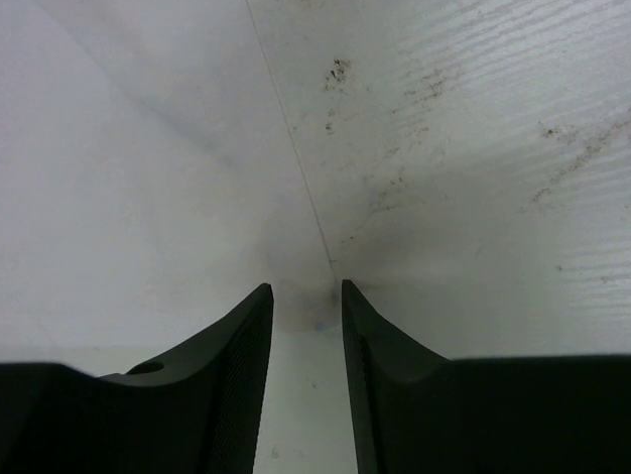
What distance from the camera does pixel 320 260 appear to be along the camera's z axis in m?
0.152

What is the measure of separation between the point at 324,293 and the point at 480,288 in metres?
0.057

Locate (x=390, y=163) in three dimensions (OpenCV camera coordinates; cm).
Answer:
(2.5, -2.4, 13.2)

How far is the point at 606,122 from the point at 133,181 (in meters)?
0.177

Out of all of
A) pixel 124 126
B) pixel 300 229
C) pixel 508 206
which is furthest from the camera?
pixel 124 126

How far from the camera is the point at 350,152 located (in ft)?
0.449

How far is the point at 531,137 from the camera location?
114 millimetres

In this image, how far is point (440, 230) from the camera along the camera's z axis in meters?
0.132

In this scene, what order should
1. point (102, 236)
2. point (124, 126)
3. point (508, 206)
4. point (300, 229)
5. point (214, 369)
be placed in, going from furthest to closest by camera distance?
1. point (102, 236)
2. point (124, 126)
3. point (300, 229)
4. point (508, 206)
5. point (214, 369)

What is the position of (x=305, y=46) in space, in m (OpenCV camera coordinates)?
(-0.003, -0.064, 0.133)

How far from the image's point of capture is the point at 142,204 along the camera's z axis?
0.181 metres

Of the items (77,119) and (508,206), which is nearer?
(508,206)

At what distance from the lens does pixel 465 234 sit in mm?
129

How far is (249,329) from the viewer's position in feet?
0.342

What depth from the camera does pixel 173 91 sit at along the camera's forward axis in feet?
0.520

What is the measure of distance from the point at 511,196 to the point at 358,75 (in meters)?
0.062

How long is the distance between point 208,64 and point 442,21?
0.085 metres

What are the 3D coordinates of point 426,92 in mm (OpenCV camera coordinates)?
(35, -45, 122)

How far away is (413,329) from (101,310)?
165mm

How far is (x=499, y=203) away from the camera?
0.122 m

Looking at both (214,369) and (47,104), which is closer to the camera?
(214,369)

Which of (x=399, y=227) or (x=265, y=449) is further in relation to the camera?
(x=265, y=449)

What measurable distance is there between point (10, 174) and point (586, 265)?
0.268 m
